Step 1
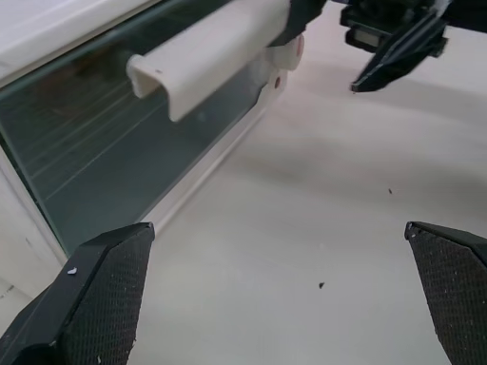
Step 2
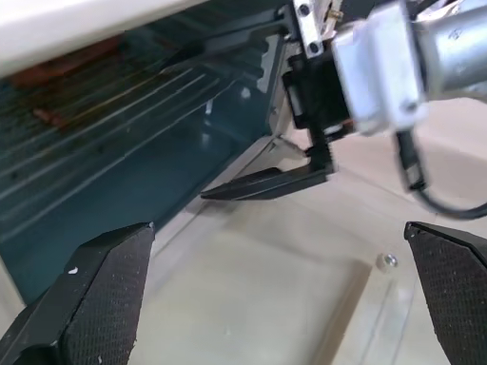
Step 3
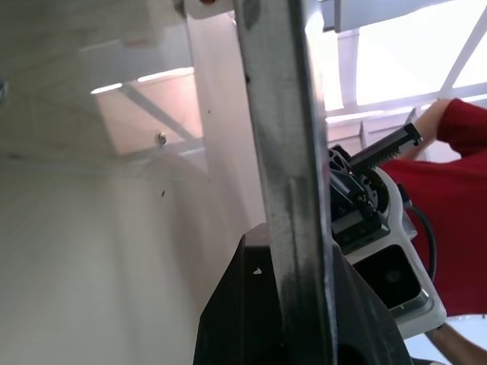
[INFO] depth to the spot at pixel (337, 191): 21.2cm
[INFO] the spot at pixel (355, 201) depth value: 20.9cm
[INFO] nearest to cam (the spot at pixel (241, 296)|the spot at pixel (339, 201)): the spot at pixel (241, 296)
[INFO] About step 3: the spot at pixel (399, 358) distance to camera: 6.0cm
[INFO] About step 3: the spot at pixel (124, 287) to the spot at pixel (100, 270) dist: 2.2cm
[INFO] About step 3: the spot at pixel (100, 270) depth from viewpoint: 18.1cm
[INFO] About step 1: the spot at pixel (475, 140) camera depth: 39.4cm
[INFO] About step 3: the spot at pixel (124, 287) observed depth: 19.7cm
